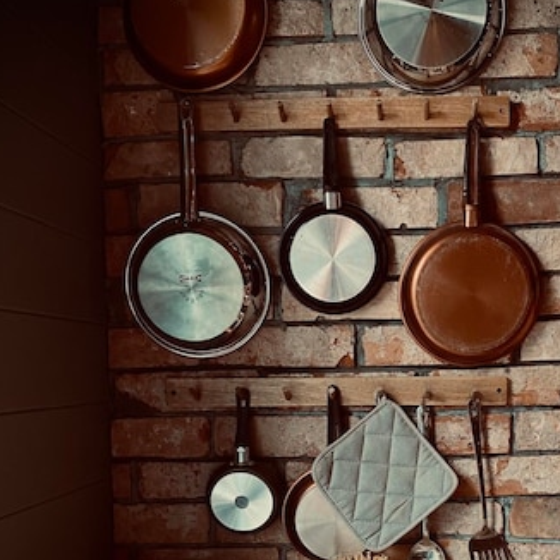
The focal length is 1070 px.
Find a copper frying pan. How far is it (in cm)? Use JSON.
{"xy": [469, 284], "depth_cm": 160.6}
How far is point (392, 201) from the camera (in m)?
1.623
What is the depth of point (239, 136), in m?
1.619
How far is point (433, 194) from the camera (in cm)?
162.2
